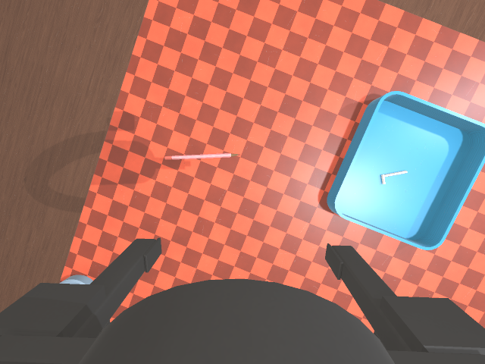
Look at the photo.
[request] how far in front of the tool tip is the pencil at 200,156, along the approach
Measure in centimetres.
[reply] About 29 centimetres, forward only.
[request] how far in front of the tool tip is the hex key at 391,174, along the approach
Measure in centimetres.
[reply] About 28 centimetres, forward only.
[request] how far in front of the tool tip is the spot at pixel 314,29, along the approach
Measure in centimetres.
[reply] About 33 centimetres, forward only.
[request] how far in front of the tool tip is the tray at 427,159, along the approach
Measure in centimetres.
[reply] About 29 centimetres, forward only.
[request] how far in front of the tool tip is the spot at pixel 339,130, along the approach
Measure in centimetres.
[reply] About 30 centimetres, forward only.
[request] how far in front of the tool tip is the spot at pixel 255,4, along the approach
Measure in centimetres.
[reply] About 34 centimetres, forward only.
